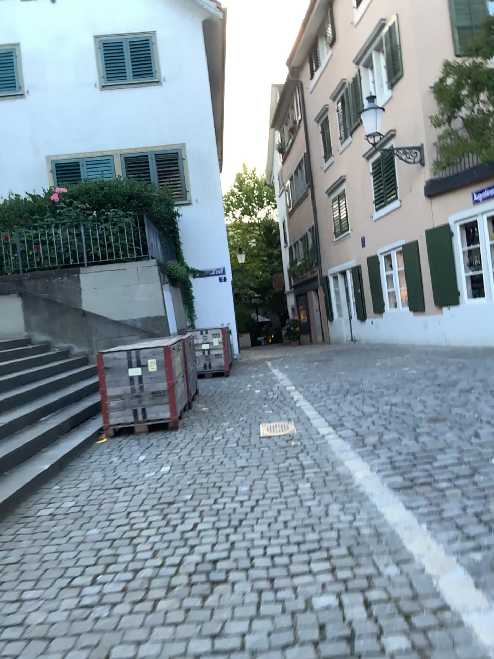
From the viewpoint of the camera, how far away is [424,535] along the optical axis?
9.45ft

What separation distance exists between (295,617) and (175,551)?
3.10 ft

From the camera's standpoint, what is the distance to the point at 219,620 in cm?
230

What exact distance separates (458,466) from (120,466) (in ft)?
8.86

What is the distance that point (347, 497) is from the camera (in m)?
3.56

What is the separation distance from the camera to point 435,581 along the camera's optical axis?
2.42m

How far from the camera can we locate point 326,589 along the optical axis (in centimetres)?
247

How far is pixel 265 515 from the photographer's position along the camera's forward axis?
134 inches

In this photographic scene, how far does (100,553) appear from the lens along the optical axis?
306cm

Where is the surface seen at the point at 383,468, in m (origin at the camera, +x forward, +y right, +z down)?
(4.01, 1.00, 1.07)

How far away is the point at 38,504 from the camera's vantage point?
12.8ft

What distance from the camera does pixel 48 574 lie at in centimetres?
285

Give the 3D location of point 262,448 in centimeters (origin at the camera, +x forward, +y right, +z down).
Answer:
(491, 15, 112)

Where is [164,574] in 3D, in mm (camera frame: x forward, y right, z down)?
(2752, -406, 1260)
